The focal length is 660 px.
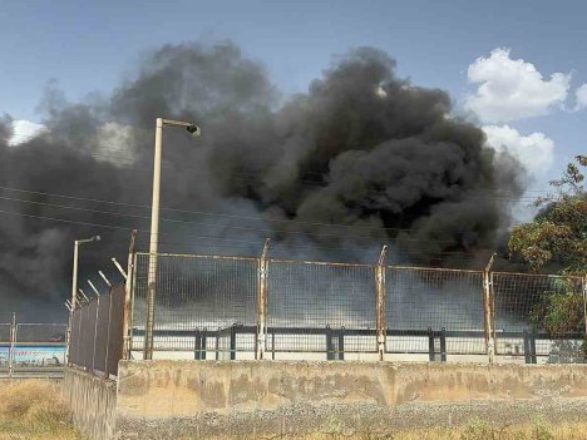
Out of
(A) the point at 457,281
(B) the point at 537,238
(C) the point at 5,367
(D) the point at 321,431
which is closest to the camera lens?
(D) the point at 321,431

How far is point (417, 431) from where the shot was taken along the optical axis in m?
11.8

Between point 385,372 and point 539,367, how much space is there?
3424 millimetres

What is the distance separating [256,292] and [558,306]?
29.5 ft

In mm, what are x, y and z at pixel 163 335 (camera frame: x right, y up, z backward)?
(-2349, -2089, -11997)

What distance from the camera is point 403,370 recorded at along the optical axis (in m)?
12.1

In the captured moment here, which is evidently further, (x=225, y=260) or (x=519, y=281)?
(x=519, y=281)

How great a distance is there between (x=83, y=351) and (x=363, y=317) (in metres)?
8.74

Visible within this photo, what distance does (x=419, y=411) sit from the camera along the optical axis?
12113mm

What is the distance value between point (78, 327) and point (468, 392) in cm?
1293

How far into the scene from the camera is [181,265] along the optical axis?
11159 millimetres

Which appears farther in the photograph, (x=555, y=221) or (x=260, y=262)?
(x=555, y=221)

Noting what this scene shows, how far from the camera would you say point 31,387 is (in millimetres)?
18433

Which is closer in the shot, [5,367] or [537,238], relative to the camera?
[537,238]

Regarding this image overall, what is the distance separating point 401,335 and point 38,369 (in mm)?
24802

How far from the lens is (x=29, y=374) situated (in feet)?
100

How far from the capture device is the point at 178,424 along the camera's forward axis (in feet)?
34.2

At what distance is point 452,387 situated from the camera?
1246 centimetres

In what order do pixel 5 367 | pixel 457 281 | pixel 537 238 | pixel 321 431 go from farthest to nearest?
pixel 5 367 → pixel 537 238 → pixel 457 281 → pixel 321 431

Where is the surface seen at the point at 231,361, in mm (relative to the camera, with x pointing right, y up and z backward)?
(-1021, -2330, -10911)

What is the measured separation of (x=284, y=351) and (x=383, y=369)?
1.95 m

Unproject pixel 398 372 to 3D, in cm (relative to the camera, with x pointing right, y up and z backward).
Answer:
(190, -278, -1209)

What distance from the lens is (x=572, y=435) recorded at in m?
11.8
